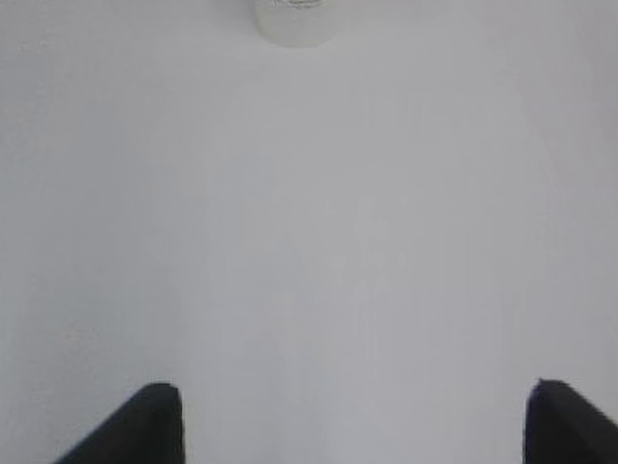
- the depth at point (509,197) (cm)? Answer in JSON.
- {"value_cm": 44.9}
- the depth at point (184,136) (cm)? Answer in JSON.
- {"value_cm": 46.9}
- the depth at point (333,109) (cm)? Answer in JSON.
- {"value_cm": 48.7}
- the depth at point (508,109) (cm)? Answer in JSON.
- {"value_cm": 49.3}
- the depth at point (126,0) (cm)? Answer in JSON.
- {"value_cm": 54.3}
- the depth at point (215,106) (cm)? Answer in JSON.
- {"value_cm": 48.5}
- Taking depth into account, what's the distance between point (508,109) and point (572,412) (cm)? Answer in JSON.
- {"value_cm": 41.8}
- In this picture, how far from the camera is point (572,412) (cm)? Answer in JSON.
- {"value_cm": 10.1}
